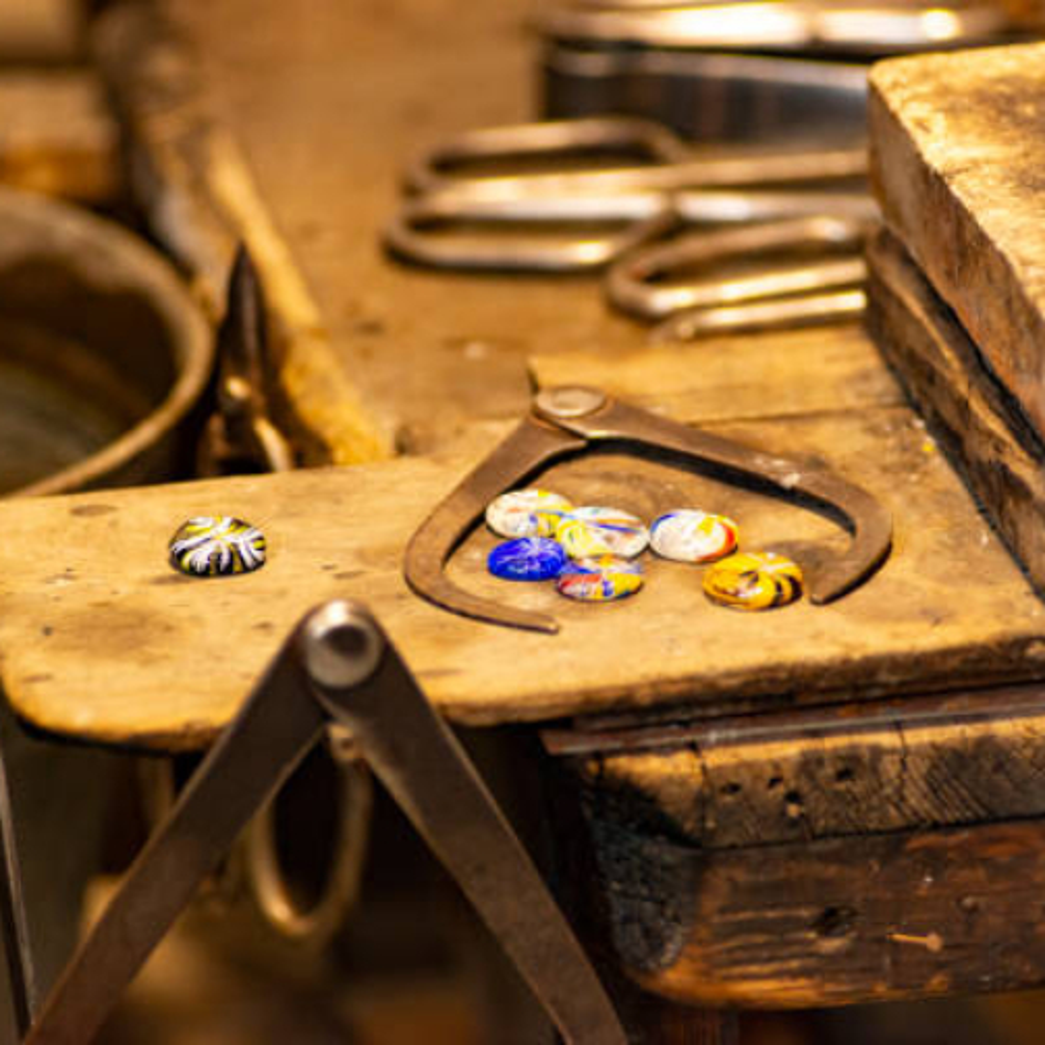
Measure longest side of the pile of glass beads seen at <620, 547>. (Unit: m) A rough figure will do. Digits only.
0.07
Estimate depth: the pile of glass beads seen at <620, 547>. (Unit: m) A rough figure will do. Digits only.
0.76
Given the pair of scissors seen at <638, 212> and the rusty metal tong seen at <653, 433>, return the one farther from the camera.
pair of scissors
